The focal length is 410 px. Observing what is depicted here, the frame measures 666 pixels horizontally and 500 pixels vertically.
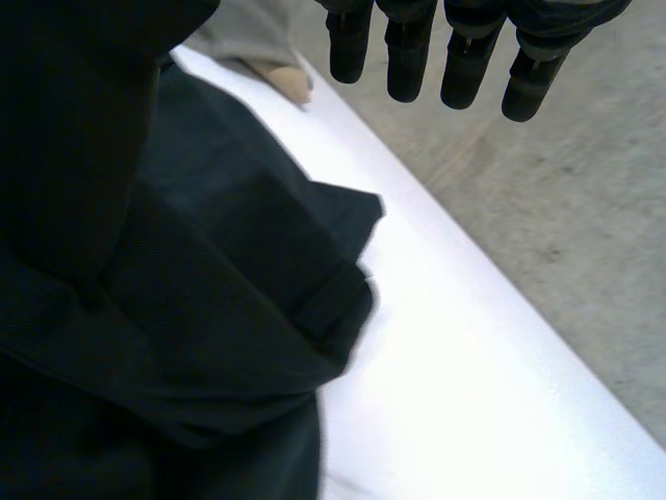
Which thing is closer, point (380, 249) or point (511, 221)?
point (380, 249)

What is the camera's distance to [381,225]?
0.456 meters

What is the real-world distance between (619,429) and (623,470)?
3.49 inches

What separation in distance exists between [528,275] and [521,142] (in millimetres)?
199

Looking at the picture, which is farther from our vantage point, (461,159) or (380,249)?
(461,159)

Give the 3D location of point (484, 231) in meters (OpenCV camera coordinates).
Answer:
(0.246, -0.023, 0.649)

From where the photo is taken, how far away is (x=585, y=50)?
547mm

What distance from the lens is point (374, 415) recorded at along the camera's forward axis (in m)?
0.252

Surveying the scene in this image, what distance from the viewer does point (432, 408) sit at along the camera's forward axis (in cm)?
29.1

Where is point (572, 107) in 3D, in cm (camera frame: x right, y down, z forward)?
(33.7, -19.2, 56.2)

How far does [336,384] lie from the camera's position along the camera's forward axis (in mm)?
250

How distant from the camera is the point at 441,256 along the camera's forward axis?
1.672 ft

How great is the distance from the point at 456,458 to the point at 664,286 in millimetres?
438

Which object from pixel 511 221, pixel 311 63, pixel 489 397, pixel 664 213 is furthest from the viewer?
pixel 311 63

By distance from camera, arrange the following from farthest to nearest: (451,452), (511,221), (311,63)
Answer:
(311,63), (511,221), (451,452)

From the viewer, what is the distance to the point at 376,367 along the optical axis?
28.4cm

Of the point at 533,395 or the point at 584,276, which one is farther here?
the point at 584,276

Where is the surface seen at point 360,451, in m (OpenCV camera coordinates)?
(0.017, 0.114, 0.228)

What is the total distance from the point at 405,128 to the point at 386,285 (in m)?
0.422

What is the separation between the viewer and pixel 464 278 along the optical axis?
50.8 cm

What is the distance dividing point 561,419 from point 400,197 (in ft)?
1.055

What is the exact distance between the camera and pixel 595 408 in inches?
19.06

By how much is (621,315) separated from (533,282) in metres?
0.117
